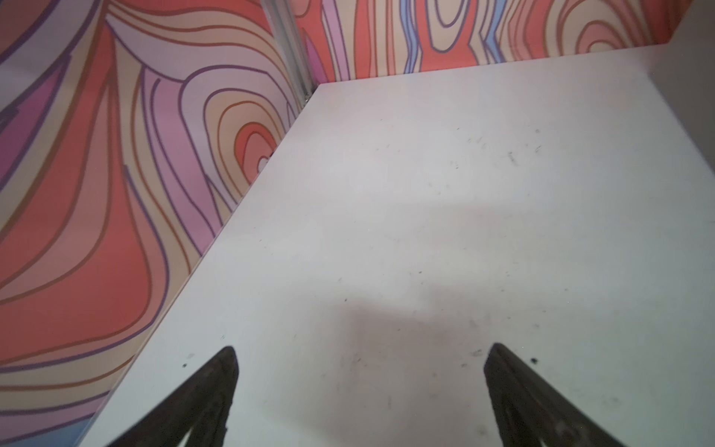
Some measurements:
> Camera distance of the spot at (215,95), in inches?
Somewhere near 13.7 in.
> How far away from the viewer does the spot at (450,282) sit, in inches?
7.7 in from the camera.
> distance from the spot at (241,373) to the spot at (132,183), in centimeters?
The distance is about 22.4 cm.
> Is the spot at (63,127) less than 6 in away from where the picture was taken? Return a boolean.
false
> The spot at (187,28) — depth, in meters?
0.306 m, roughly.
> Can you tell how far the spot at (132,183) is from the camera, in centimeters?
The spot at (132,183) sits about 26.7 cm away.
